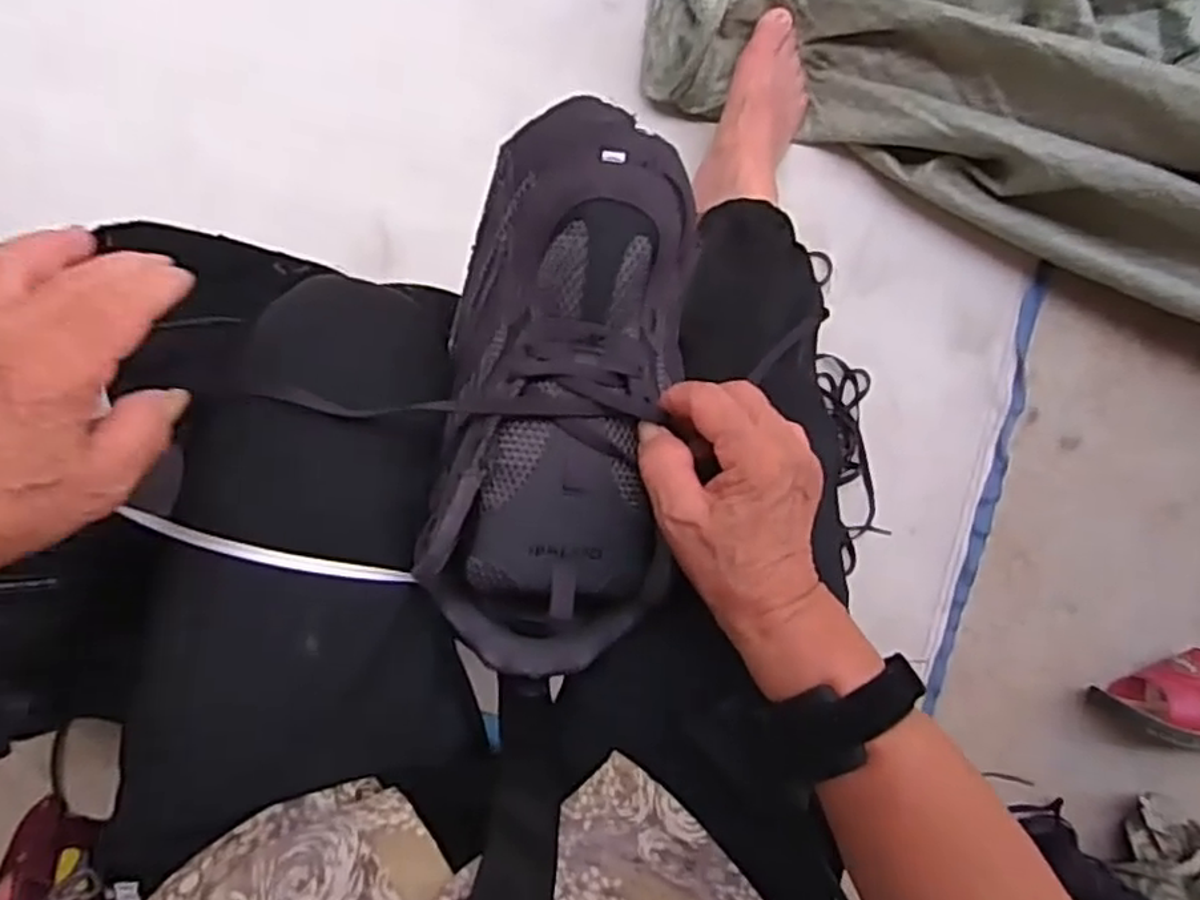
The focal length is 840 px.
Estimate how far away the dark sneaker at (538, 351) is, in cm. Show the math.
Edge pixels: (615, 105), (520, 677)
Physical size parallel to the image plane ≈ 29.0 cm
Size in pixels = √((615 − 520)² + (677 − 105)²) = 580 px
Depth = focal length × physical size / size in pixels = 840 × 29.0 / 580 = 42.0 cm
